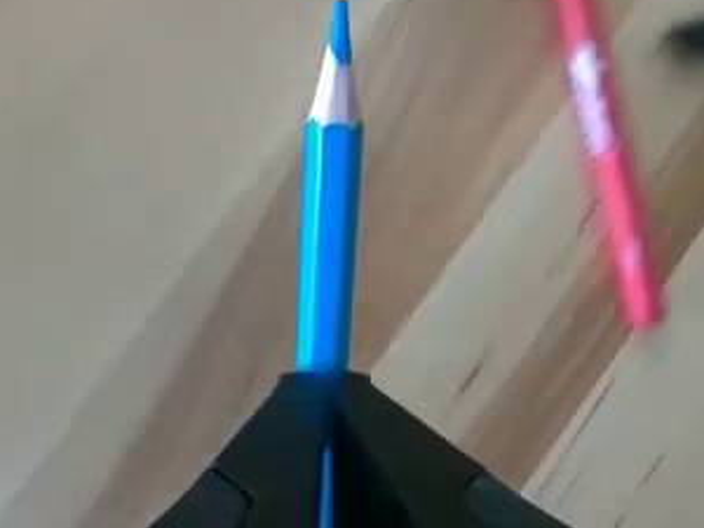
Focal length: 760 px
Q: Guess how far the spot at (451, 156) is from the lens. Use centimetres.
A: Around 16.4 centimetres
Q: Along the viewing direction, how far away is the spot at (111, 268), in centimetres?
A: Around 14.4 centimetres
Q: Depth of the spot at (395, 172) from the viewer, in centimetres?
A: Around 16.0 centimetres
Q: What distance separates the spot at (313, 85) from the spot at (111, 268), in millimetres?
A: Around 55 millimetres
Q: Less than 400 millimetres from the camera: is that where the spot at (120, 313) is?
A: Yes
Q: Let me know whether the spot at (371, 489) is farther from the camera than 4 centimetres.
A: Yes
